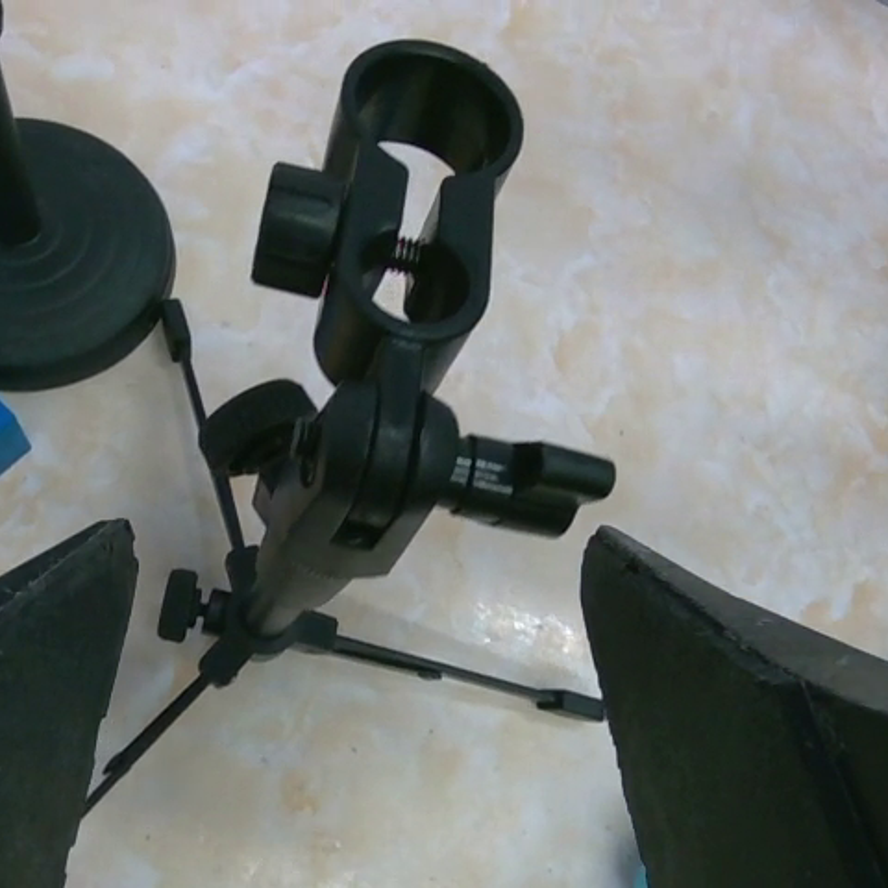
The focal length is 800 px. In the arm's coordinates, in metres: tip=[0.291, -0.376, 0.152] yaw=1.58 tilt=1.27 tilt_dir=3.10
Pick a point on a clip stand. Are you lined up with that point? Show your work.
Clip stand: at (17, 235)
Spot straight below the gripper: (349, 547)
Error right in the picture ~ -0.101 m
Error up in the picture ~ 0.135 m
Picture right, in the arm's axes = (cos(yaw), sin(yaw)) = (cos(1.58), sin(1.58)) = (-0.009, 1.000)
Picture up, in the arm's axes = (-sin(yaw), cos(yaw)) = (-1.000, -0.009)
Move = error right * picture right + error up * picture up = -0.101 * (-0.009, 1.000) + 0.135 * (-1.000, -0.009) = (-0.134, -0.102) m
Goal = tip + move = (0.291, -0.376) + (-0.134, -0.102) = (0.157, -0.478) m
Distance to move = sqrt((-0.134)**2 + (-0.102)**2) = 0.168 m
Lined up (within 0.02 m)? 0.168 >= 0.02, so no
